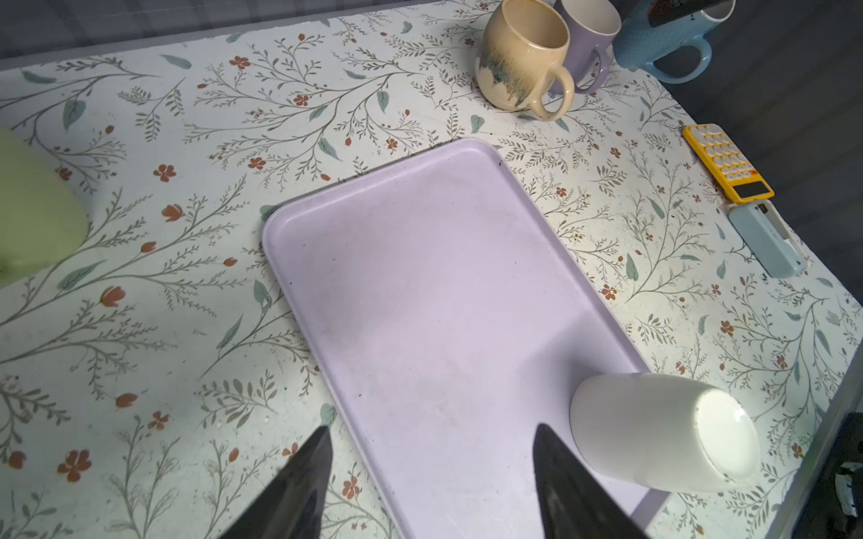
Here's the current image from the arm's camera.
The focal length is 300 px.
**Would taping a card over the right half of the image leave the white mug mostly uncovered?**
no

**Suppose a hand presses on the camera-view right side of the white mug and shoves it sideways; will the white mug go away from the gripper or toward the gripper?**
toward the gripper

